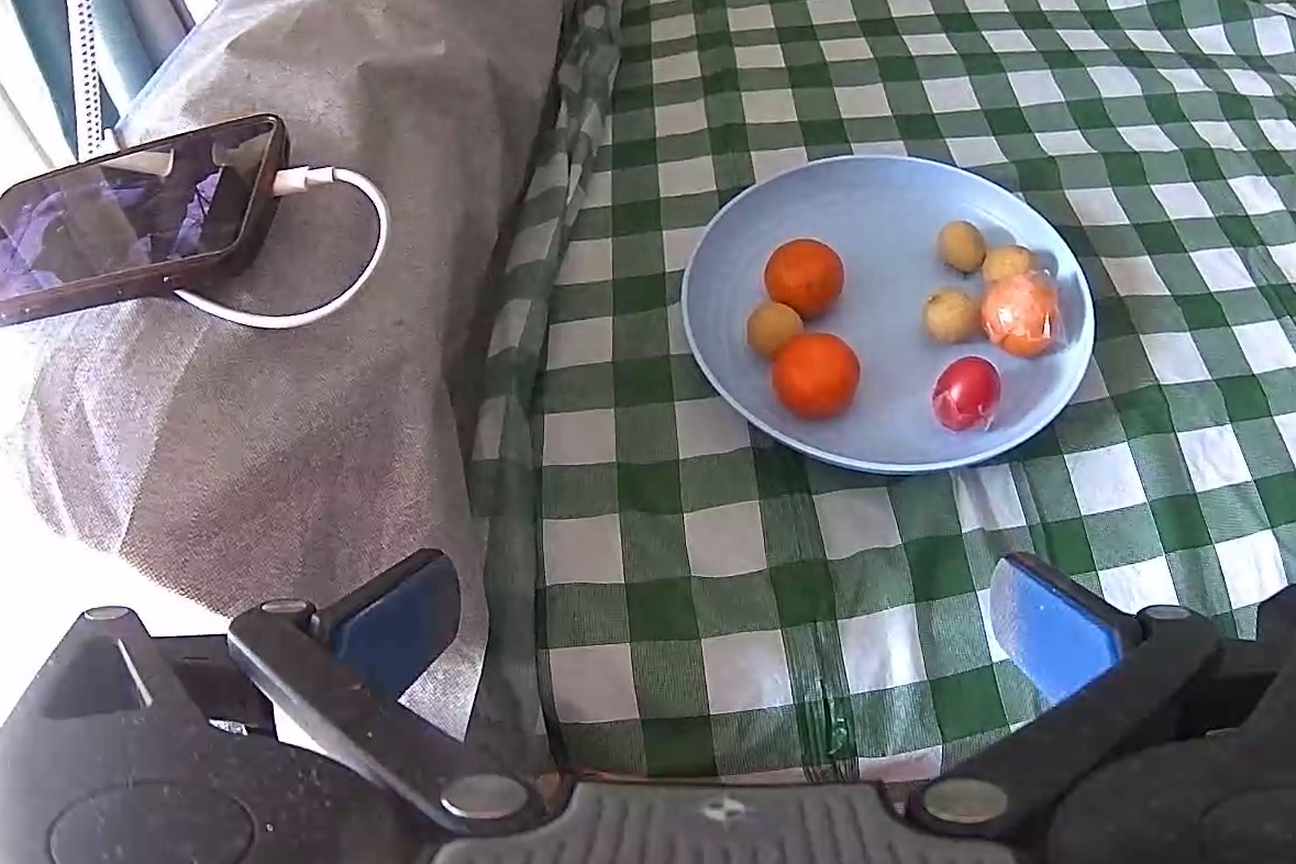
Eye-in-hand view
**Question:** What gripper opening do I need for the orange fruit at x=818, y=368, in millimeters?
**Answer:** Maybe 39 mm.

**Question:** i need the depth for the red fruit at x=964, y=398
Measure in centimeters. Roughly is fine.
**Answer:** Looks like 34 cm.

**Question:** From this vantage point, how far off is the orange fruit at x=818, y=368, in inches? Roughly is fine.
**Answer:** 14 in or so.

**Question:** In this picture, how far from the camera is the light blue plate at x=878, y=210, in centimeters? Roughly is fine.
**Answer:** I'd estimate 44 cm.

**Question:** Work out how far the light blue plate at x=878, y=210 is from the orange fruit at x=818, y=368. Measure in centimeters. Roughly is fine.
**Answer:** That's roughly 13 cm.

